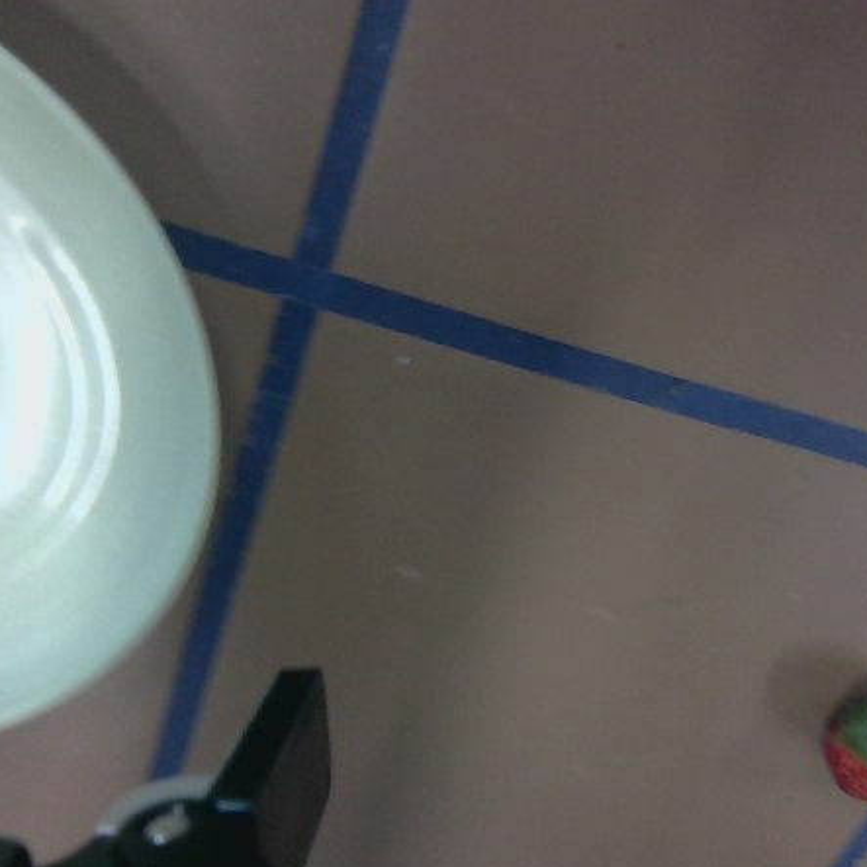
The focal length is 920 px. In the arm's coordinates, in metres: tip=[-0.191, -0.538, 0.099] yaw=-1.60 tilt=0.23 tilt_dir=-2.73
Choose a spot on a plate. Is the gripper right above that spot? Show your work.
Plate: at (53, 386)
Going straight down, the gripper lands at: (543, 461)
Gap right in the picture: about -0.120 m
Gap up in the picture: about 0.031 m
Picture right, in the arm's axes = (cos(yaw), sin(yaw)) = (cos(-1.60), sin(-1.60)) = (-0.029, -1.000)
Picture up, in the arm's axes = (-sin(yaw), cos(yaw)) = (1.000, -0.029)
Move = gap right * picture right + gap up * picture up = -0.120 * (-0.029, -1.000) + 0.031 * (1.000, -0.029) = (0.034, 0.119) m
New position = tip + move = (-0.191, -0.538) + (0.034, 0.119) = (-0.157, -0.419) m
Length of the move = sqrt(0.034^2 + 0.119^2) = 0.124 m
Lined up (within 0.02 m)? 0.124 >= 0.02, so no
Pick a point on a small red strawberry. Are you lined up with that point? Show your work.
Small red strawberry: at (850, 729)
Going straight down, the gripper lands at: (543, 461)
Gap right in the picture: about 0.094 m
Gap up in the picture: about -0.092 m
Picture right, in the arm's axes = (cos(yaw), sin(yaw)) = (cos(-1.60), sin(-1.60)) = (-0.029, -1.000)
Picture up, in the arm's axes = (-sin(yaw), cos(yaw)) = (1.000, -0.029)
Move = gap right * picture right + gap up * picture up = 0.094 * (-0.029, -1.000) + (-0.092) * (1.000, -0.029) = (-0.095, -0.091) m
New position = tip + move = (-0.191, -0.538) + (-0.095, -0.091) = (-0.286, -0.629) m
Length of the move = sqrt((-0.095)^2 + (-0.091)^2) = 0.132 m
Lined up (within 0.02 m)? 0.132 >= 0.02, so no
